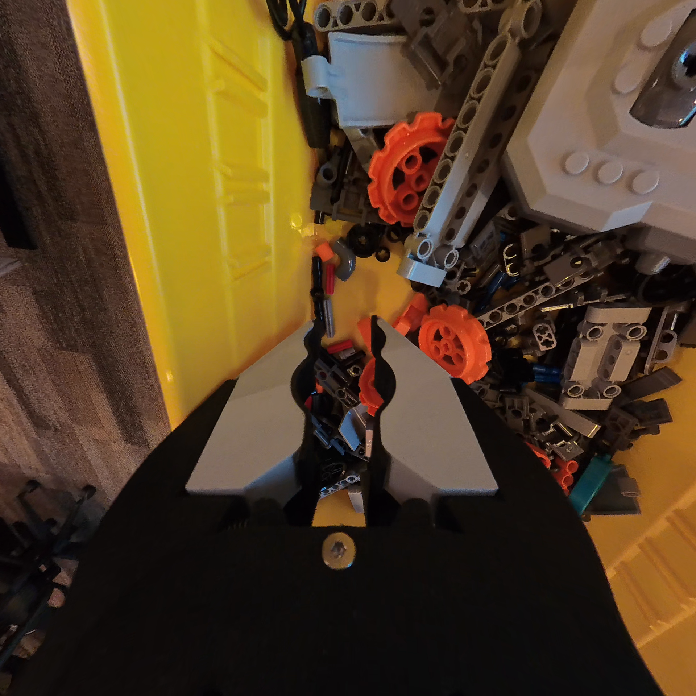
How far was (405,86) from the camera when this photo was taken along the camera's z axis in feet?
0.33

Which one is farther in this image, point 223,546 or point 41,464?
point 41,464

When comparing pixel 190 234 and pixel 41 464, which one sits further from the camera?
pixel 41 464

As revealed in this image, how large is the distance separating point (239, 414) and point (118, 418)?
64.17 inches

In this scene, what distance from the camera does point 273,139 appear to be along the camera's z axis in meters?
0.09

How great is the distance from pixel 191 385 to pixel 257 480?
35 millimetres

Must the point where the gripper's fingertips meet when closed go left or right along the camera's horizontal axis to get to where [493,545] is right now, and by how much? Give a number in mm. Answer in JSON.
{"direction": "right", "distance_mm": 28}

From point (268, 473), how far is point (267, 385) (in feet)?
0.11

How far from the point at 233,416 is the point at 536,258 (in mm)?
136

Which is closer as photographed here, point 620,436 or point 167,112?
point 167,112

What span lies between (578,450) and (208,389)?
0.18m

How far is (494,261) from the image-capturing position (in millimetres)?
139

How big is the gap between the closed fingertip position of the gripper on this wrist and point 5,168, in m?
1.36

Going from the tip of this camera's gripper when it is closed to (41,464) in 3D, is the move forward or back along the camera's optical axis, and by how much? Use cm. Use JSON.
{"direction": "forward", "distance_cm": 143.8}

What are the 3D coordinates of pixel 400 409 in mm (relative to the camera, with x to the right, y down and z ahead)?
(15, 17, 83)

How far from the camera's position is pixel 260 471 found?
0.219 ft

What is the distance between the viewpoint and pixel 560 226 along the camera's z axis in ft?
0.31

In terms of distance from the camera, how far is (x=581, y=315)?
14.2 cm

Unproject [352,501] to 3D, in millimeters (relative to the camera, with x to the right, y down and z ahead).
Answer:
(3, 106, 203)

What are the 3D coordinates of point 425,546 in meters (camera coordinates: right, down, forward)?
(0.013, 0.034, 0.051)

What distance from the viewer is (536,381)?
16.4 centimetres

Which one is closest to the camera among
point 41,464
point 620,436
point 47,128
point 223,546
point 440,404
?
point 223,546

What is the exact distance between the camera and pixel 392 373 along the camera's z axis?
3.81 inches

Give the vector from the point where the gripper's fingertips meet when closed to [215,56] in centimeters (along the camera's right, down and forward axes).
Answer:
(-2.9, -5.1, -8.7)

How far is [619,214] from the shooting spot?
7.7 centimetres

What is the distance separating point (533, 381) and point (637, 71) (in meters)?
0.13

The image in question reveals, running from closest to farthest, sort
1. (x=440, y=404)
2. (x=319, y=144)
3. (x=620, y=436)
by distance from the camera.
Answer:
(x=440, y=404) → (x=319, y=144) → (x=620, y=436)
